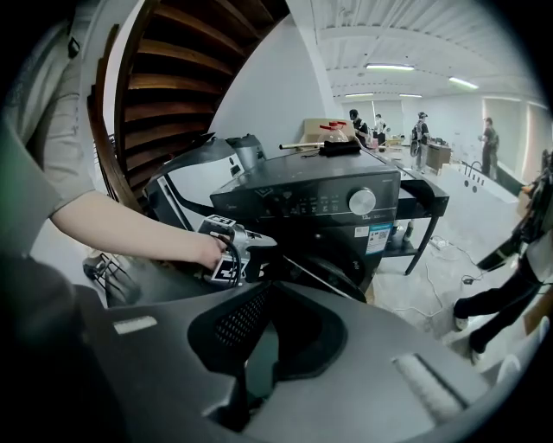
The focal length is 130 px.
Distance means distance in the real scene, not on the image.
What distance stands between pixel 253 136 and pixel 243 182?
3.675 ft

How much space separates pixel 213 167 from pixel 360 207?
2.270 ft

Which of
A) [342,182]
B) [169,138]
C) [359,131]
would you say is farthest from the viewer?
[359,131]

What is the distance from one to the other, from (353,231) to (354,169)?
0.163 meters

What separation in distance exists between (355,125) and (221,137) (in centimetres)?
264.3

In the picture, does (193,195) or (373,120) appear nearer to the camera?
(193,195)

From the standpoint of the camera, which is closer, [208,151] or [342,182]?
[342,182]

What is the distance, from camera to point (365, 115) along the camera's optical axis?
3.419 metres

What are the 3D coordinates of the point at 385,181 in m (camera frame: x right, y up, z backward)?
(0.250, 0.082, -0.238)

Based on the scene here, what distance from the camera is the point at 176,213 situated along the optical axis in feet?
2.295

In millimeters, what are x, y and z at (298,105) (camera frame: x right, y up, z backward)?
(269, 1280, -1210)

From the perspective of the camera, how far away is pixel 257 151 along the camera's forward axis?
1308mm

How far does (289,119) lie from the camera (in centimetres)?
133.4

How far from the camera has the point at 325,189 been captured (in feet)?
0.956

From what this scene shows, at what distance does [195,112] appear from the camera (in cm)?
112.5

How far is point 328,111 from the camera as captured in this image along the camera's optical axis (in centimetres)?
126.7

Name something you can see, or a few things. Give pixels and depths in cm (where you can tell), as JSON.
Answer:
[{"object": "door", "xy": [344, 279]}, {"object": "washer", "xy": [315, 197], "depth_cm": 31.0}]

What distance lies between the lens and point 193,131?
4.422 feet
